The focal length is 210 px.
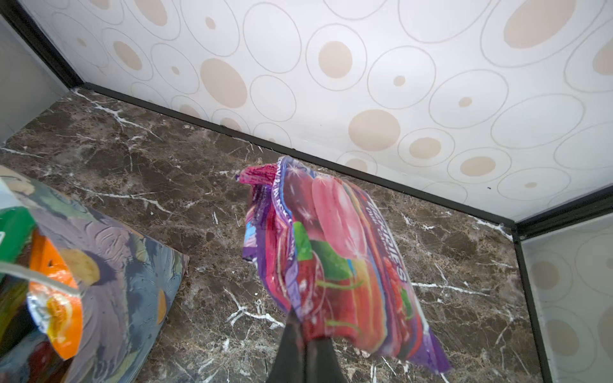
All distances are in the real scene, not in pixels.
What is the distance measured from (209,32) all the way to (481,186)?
62.5 centimetres

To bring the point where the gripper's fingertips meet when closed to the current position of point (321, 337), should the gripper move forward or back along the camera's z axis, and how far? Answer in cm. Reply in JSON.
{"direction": "back", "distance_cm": 2.4}

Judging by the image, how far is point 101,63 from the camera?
506 millimetres

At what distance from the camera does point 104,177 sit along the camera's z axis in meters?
0.43

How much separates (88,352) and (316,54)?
41.0 centimetres

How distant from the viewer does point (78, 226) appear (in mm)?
166

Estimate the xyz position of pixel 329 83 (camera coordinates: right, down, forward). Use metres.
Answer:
(0.042, -0.184, 0.394)

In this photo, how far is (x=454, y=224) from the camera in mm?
478

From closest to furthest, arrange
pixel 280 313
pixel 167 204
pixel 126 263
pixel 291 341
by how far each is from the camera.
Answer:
pixel 291 341 < pixel 126 263 < pixel 280 313 < pixel 167 204

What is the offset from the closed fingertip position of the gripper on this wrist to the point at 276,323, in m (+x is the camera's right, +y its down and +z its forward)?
(-0.048, 0.155, 0.258)

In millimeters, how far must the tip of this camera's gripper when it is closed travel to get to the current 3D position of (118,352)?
169

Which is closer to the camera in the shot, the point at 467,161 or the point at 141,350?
the point at 141,350

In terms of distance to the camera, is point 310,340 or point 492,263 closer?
point 310,340

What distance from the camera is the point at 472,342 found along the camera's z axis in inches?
14.68

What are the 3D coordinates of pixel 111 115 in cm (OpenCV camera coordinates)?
(-46.3, -16.6, 50.7)

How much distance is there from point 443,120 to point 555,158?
204 mm

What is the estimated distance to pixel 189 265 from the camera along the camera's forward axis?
37.8cm

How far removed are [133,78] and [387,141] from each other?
0.62 metres

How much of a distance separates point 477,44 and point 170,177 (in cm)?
56.5

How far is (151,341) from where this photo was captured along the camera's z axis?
241 mm

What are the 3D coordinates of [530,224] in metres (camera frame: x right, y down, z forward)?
(0.521, 0.075, 0.497)

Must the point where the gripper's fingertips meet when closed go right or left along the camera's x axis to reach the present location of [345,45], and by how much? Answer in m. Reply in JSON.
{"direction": "right", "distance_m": 0.063}

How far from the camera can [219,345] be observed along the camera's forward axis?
0.33 meters

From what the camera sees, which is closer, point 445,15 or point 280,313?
point 445,15

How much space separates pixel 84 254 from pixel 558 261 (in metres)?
0.76

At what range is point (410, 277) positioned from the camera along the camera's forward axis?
413 millimetres

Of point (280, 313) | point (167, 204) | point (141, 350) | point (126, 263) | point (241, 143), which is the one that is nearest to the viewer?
point (126, 263)
